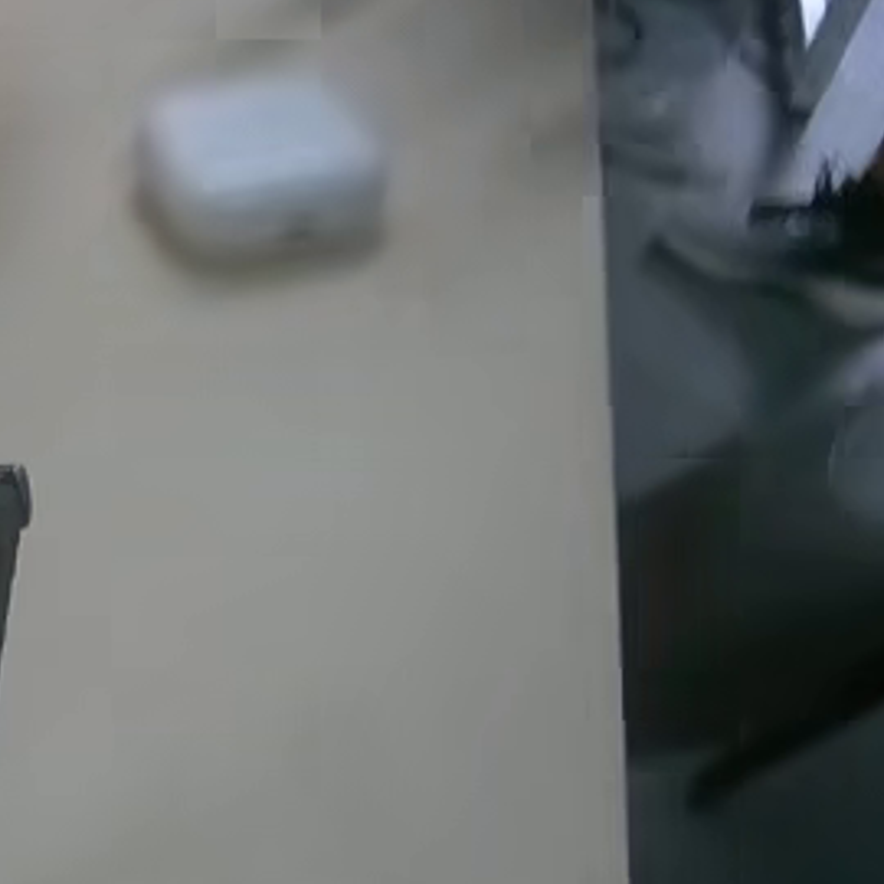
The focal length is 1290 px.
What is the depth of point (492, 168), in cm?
32.3
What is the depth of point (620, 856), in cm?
20.4
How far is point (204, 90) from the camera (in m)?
0.311
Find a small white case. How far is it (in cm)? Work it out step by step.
Pixel: (260, 168)
Edges: (140, 184), (377, 149)
Size in the image = √((377 - 140)² + (184 - 149)²) = 240 px
Actual size ≈ 5.5 cm
Depth = focal length × actual size / size in the image = 1290 × 5.5 / 240 = 29.6 cm
